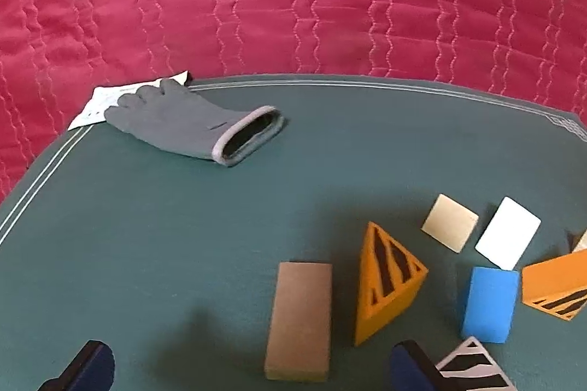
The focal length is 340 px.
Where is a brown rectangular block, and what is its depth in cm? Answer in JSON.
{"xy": [298, 350], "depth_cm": 13.8}
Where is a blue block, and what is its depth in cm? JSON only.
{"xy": [492, 296], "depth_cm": 13.7}
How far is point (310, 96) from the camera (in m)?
0.35
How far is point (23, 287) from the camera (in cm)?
19.2
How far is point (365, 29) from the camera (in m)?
0.35
